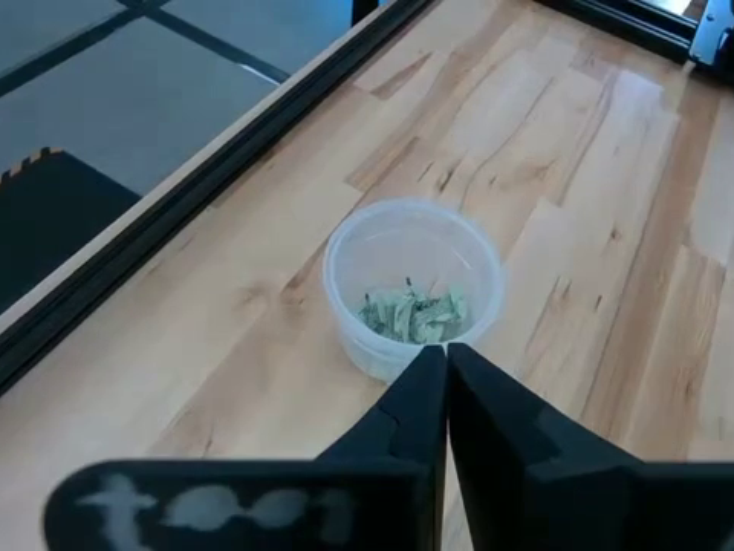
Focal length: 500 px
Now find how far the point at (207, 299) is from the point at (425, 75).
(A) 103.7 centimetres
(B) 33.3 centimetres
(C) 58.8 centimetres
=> (B) 33.3 centimetres
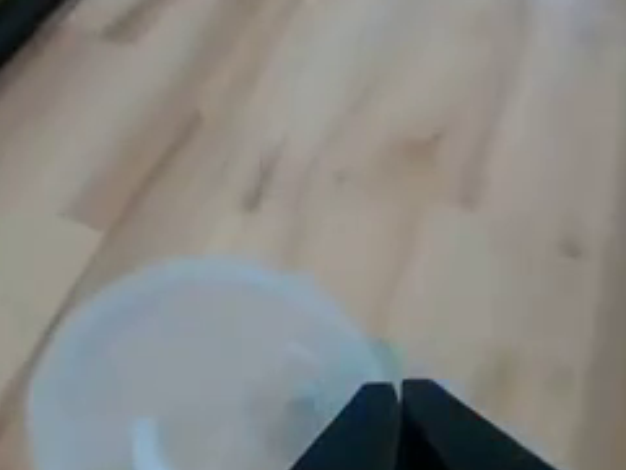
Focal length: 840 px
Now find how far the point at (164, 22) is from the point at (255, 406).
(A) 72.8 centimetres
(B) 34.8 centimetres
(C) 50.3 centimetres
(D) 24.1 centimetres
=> (D) 24.1 centimetres
